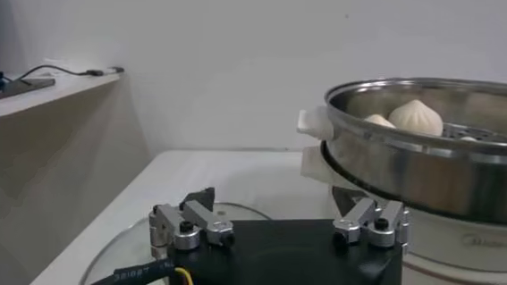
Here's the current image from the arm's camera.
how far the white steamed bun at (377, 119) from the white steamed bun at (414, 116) 3.6 inches
